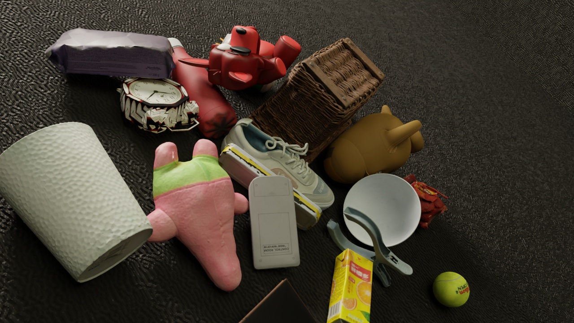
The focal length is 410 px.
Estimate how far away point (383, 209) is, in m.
0.77
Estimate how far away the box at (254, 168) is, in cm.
73.0
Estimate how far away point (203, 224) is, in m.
0.57
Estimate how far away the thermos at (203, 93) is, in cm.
80.4
